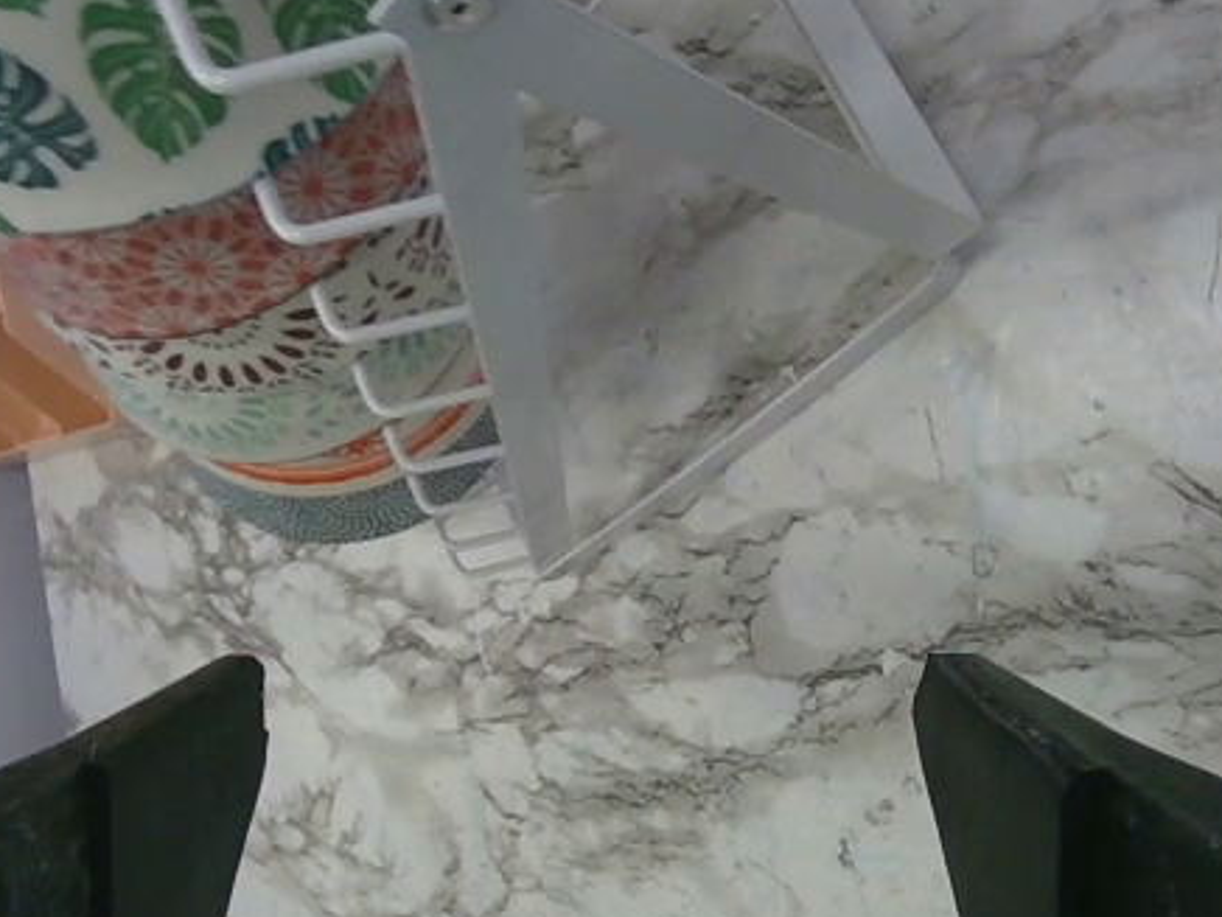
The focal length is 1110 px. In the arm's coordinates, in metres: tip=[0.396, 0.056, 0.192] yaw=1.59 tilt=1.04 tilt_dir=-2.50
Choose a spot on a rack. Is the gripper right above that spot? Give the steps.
Rack: at (483, 37)
Where the gripper would land: (1106, 549)
Gap right in the image ≈ -0.007 m
Gap up in the image ≈ 0.081 m
Image right, in the arm's axes = (cos(yaw), sin(yaw)) = (cos(1.59), sin(1.59)) = (-0.019, 1.000)
Image up, in the arm's axes = (-sin(yaw), cos(yaw)) = (-1.000, -0.019)
Move = gap right * image right + gap up * image up = -0.007 * (-0.019, 1.000) + 0.081 * (-1.000, -0.019) = (-0.081, -0.009) m
Goal = tip + move = (0.396, 0.056) + (-0.081, -0.009) = (0.315, 0.047) m
Distance to move = sqrt((-0.081)^2 + (-0.009)^2) = 0.081 m
Lined up (within 0.02 m)? 0.081 >= 0.02, so no
